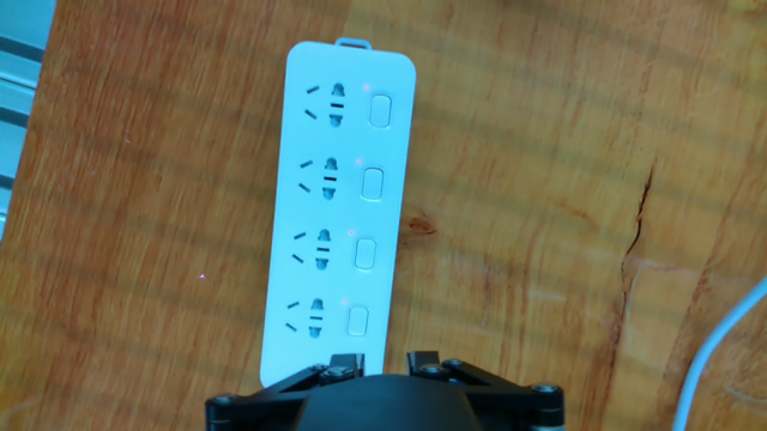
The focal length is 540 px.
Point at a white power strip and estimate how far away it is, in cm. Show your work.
Pixel: (350, 84)
Edges: (276, 209), (398, 220)
Size in pixels = sqrt((398 - 276)^2 + (220 - 209)^2) = 122 px
True size ≈ 7.2 cm
Distance = focal length * true size / size in pixels = 540 * 7.2 / 122 = 31.9 cm
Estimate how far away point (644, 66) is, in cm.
34.9
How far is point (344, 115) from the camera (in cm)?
31.3
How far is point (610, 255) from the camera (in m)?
0.365
